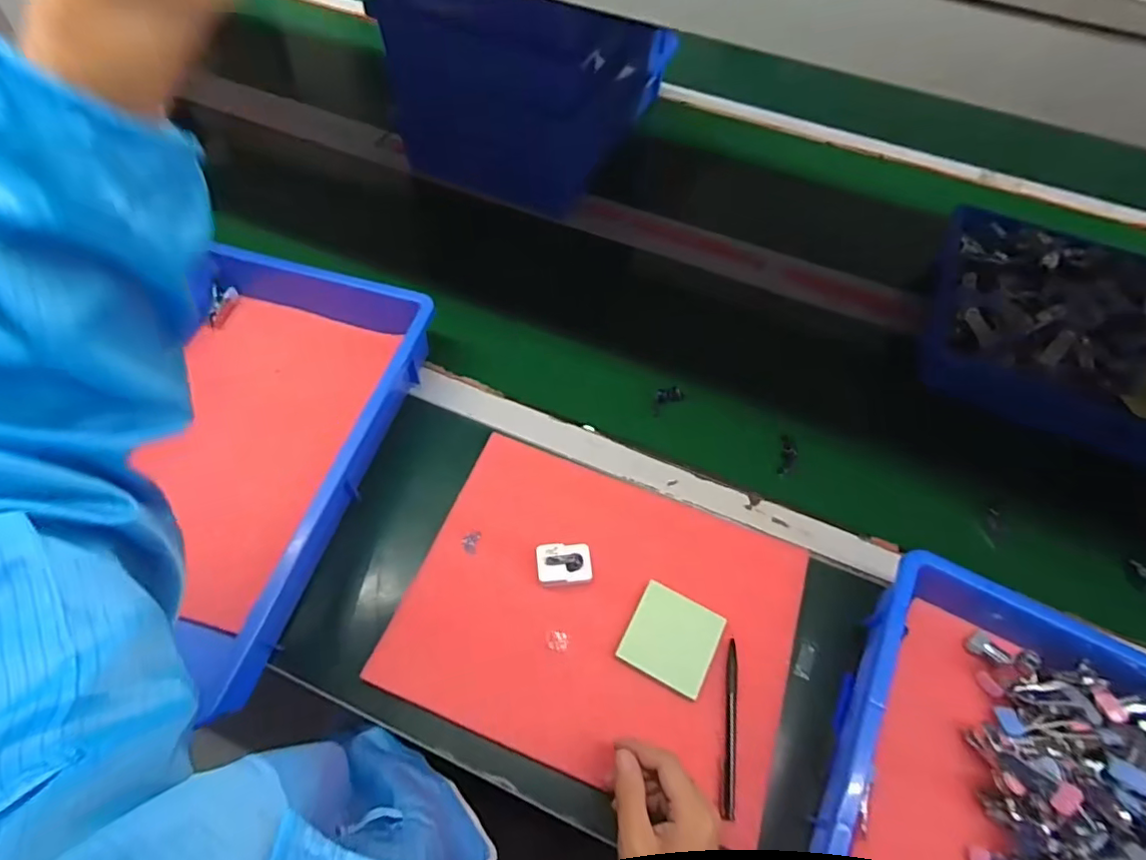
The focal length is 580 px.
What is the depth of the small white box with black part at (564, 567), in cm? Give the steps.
Edge pixels: (536, 564), (592, 564)
Actual size across the line of sight ≈ 5.3 cm
Size in pixels = 592 − 536 = 56 px
Distance = focal length × actual size / size in pixels = 580 × 5.3 / 56 = 54.9 cm
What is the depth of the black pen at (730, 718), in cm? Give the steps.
Edge pixels: (732, 638), (728, 821)
Actual size across the line of sight ≈ 15.4 cm
Size in pixels = √((732 − 728)² + (821 − 638)²) = 183 px
Distance = focal length × actual size / size in pixels = 580 × 15.4 / 183 = 48.8 cm
